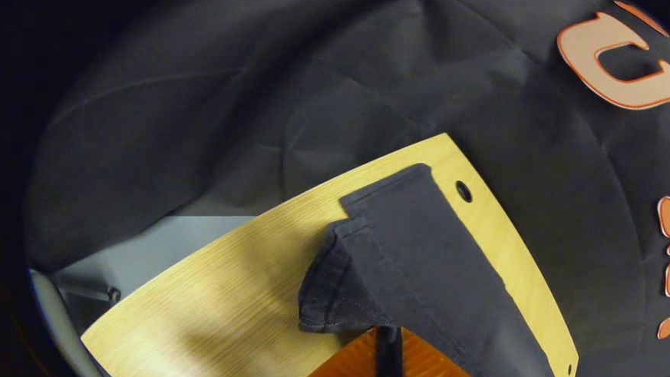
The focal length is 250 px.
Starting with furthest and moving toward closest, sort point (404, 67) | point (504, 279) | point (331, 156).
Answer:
point (331, 156)
point (404, 67)
point (504, 279)

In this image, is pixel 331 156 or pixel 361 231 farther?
pixel 331 156

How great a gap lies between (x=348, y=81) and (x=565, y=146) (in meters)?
0.578

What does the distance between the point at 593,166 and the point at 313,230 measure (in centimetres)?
62.5

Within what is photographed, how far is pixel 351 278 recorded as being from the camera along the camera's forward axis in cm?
23.3

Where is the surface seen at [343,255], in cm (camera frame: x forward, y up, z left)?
(24.7, -7.8, -0.7)

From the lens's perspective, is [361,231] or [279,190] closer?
[361,231]

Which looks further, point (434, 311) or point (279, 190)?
point (279, 190)

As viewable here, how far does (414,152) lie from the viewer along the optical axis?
1.547ft

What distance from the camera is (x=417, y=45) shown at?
51.0 cm

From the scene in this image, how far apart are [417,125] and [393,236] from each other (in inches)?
20.31

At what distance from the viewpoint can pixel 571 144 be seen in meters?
0.365

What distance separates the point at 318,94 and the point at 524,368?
2.965 feet

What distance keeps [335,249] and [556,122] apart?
580mm

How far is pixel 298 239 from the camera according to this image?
0.796 ft

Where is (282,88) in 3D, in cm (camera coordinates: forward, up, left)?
(58.3, 29.3, 14.6)

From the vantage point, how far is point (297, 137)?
740mm

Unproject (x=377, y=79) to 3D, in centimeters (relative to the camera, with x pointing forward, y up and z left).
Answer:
(60.7, 34.1, -9.5)

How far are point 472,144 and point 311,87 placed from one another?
18.64 inches

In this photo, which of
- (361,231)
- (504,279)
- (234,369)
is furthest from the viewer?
(504,279)

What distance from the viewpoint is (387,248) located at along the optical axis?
0.287 metres

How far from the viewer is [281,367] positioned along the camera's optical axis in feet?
0.506

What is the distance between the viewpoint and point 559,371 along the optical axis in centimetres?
30.2
